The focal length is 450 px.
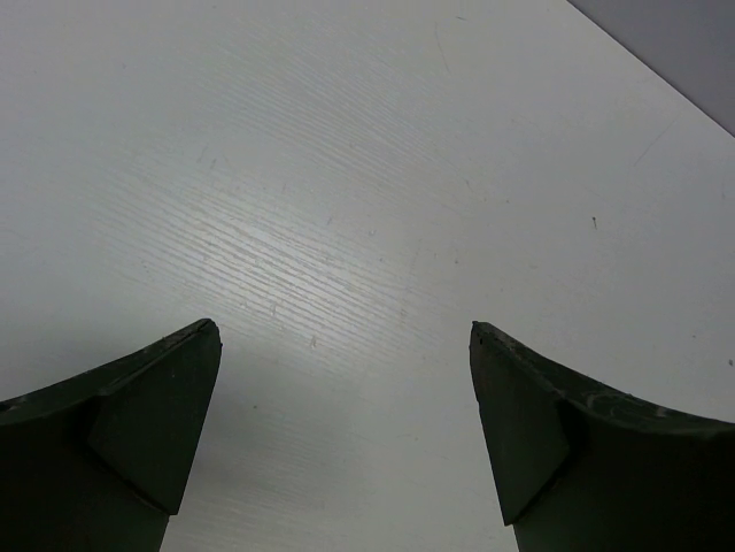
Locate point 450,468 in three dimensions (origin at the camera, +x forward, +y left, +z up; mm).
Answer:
(311, -64, -130)

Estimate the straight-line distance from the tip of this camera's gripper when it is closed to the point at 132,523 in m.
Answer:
0.078

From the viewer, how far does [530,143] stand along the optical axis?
35.6 cm

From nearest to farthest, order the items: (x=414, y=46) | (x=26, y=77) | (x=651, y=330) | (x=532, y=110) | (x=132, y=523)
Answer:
(x=132, y=523) → (x=26, y=77) → (x=414, y=46) → (x=532, y=110) → (x=651, y=330)

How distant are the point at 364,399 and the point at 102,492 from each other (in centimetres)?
21.9

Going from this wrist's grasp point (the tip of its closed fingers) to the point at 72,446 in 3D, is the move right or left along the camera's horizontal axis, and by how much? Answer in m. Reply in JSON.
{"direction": "left", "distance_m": 0.042}

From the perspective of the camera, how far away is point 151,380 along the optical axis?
102mm

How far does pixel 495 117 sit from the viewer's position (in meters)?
0.346

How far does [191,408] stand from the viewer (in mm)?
124

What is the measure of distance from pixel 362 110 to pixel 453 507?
279mm

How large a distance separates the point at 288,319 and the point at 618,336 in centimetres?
27.7

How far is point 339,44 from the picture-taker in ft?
1.003

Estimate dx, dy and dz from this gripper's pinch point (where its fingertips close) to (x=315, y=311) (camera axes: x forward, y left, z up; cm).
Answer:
(13.7, 2.2, -0.3)

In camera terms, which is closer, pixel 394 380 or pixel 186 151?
pixel 186 151

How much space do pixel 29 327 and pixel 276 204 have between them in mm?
149

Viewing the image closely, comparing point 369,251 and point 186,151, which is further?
point 369,251

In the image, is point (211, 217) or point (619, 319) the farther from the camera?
point (619, 319)

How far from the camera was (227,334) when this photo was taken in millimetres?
267

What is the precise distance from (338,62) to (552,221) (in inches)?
8.01

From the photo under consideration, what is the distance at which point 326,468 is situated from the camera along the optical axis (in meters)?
0.281

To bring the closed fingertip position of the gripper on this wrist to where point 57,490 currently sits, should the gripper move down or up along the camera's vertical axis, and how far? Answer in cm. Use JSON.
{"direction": "down", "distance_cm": 1.7}

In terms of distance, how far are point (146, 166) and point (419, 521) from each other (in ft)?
0.928

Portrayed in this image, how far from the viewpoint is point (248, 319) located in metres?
0.272

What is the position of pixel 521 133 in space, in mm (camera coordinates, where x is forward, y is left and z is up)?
(354, -129, 115)

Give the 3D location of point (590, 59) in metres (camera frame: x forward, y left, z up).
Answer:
(0.385, -0.201, 0.191)

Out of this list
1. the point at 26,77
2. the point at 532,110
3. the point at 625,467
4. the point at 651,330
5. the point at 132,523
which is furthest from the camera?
the point at 651,330

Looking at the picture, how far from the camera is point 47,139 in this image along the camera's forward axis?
0.242 metres
